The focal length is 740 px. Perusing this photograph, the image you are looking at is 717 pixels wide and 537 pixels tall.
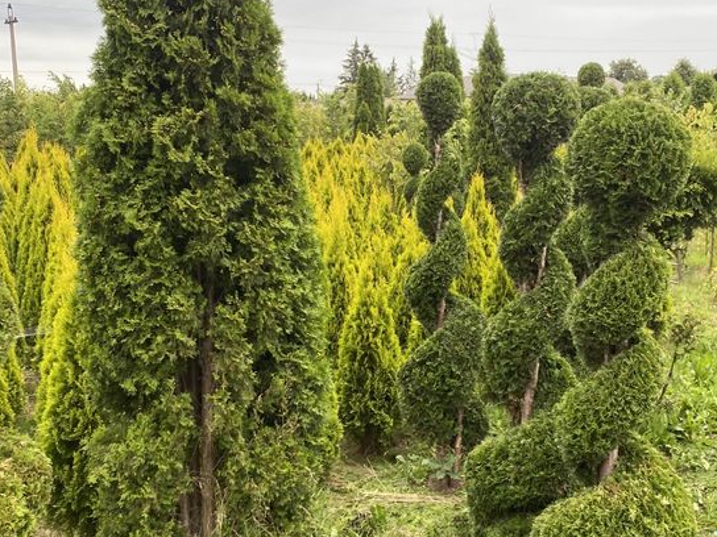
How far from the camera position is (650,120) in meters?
3.28

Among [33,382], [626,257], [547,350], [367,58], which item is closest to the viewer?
[626,257]

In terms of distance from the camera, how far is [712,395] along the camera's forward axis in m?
6.85

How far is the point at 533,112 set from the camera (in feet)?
14.8

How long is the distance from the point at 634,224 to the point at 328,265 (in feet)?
12.6

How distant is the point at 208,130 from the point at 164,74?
303 millimetres

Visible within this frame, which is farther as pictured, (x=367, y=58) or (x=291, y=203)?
(x=367, y=58)

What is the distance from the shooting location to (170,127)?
3.33 m

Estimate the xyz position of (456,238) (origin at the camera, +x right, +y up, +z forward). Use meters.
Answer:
(0.72, 0.21, 5.39)

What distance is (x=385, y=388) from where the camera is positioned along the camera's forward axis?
6.21 metres

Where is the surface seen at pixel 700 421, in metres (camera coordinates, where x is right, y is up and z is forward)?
(3.06, -1.38, 6.40)

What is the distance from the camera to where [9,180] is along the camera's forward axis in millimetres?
10182

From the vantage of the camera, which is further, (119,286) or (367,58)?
(367,58)

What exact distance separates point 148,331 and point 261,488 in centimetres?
94

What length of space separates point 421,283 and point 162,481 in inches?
102

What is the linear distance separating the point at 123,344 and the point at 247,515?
1.03 meters

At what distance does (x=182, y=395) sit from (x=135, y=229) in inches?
30.9

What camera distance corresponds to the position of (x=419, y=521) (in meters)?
5.02

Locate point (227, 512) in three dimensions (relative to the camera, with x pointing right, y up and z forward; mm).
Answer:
(-636, -1194, 3566)

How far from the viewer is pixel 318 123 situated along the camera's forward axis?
2090cm

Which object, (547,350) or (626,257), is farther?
(547,350)

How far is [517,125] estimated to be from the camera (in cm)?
456

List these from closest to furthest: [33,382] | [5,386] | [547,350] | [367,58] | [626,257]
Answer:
1. [626,257]
2. [547,350]
3. [5,386]
4. [33,382]
5. [367,58]
